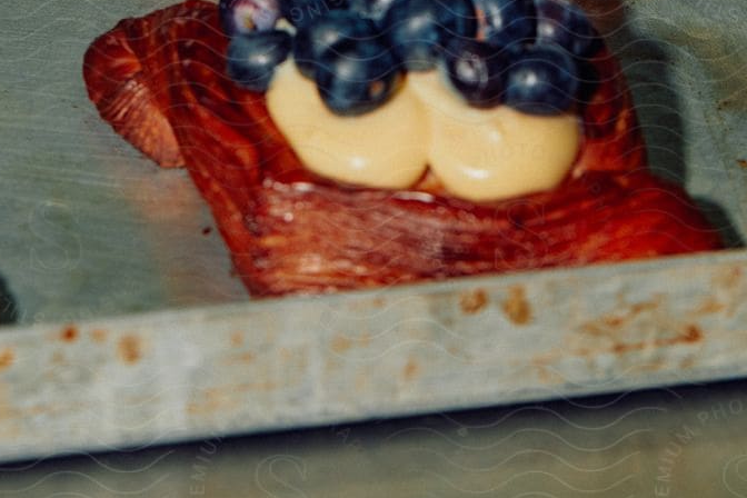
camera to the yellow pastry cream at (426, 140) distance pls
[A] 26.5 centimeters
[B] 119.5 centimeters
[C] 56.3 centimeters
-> C
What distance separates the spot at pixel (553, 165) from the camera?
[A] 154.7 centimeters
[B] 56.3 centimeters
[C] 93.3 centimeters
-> B
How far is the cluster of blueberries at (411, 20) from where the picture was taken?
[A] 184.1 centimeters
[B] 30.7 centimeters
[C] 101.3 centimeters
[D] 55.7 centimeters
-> D
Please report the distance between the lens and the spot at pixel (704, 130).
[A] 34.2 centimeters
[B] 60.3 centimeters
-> B
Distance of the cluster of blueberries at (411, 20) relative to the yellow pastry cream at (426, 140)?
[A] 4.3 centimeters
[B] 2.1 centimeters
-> B
